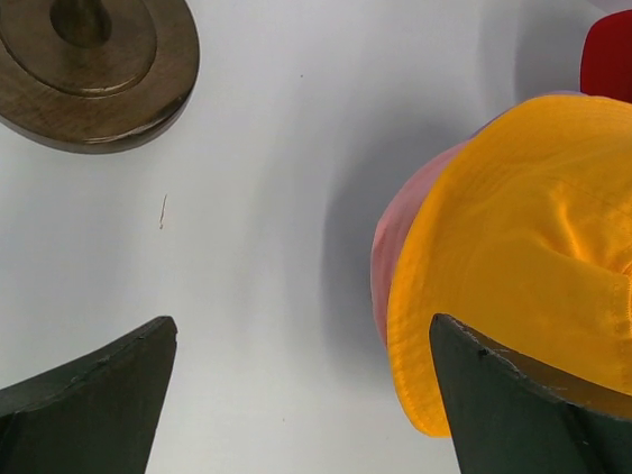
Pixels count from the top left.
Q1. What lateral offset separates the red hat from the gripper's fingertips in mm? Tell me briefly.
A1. Roughly 270 millimeters to the right for the red hat.

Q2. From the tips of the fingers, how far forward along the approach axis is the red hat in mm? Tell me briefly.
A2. Still 299 millimeters.

